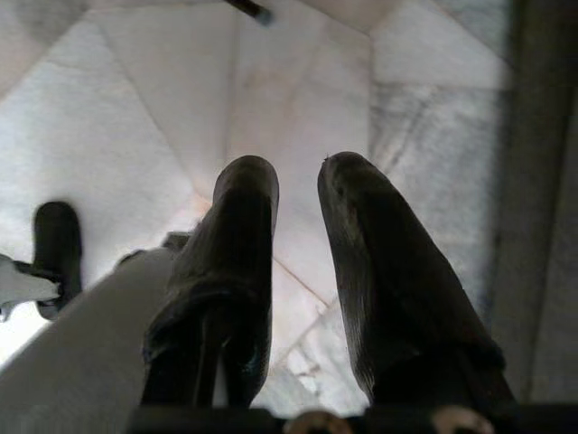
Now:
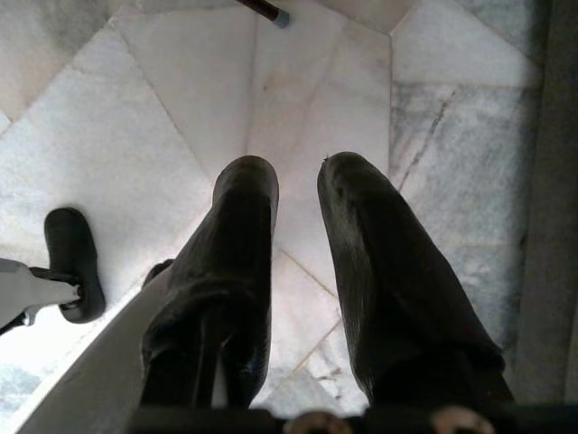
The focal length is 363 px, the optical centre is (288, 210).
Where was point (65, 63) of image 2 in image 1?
[40, 55]
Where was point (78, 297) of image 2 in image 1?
[57, 295]
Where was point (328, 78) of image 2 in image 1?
[309, 76]
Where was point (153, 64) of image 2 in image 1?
[133, 59]
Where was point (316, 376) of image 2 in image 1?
[295, 373]
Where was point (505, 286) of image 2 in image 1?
[479, 284]
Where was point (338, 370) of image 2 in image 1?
[317, 366]
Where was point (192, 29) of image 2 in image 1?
[173, 24]
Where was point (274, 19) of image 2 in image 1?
[255, 16]
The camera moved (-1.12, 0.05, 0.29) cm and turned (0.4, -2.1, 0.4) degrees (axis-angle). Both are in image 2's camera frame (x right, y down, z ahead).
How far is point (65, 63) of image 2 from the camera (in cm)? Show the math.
Same point in image 1: (40, 55)
Lens distortion: small
Corrected for the turn = (40, 55) rotated by (-0.4, 2.1, -0.4) degrees = (59, 63)
Parallax in x = 59 - 65 = -6 px, too small to triangulate
Depth by eye ≈ 59.6 cm
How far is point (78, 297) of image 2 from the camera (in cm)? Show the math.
Same point in image 1: (57, 295)
Lens distortion: small
Corrected for the turn = (57, 295) rotated by (-0.4, 2.1, -0.4) degrees = (76, 297)
Parallax in x = 76 - 78 = -2 px, too small to triangulate
Depth by eye ≈ 59.3 cm
